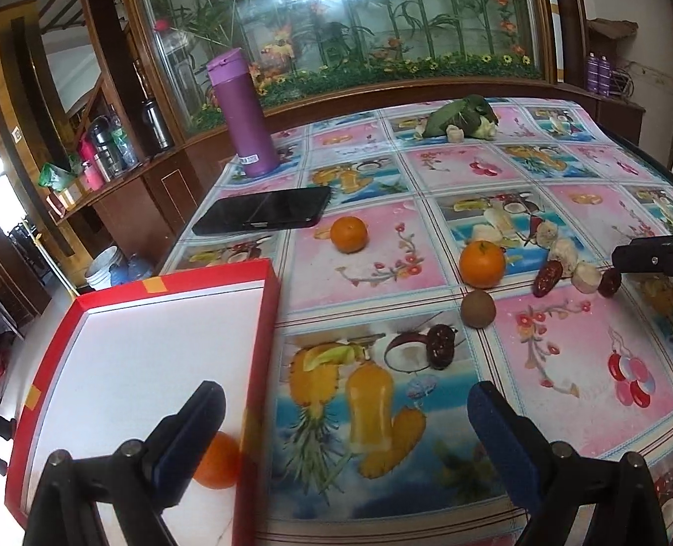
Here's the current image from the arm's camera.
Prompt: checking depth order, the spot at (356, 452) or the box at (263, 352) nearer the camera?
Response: the spot at (356, 452)

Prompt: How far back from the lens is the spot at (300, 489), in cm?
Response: approx. 13.1 centimeters

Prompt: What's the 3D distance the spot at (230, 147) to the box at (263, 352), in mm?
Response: approx. 1317 millimeters

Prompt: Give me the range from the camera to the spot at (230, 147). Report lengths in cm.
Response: approx. 125.7 centimeters

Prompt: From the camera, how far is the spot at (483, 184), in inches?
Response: approx. 12.2 inches

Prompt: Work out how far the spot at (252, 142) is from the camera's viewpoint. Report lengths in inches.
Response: approx. 17.5 inches

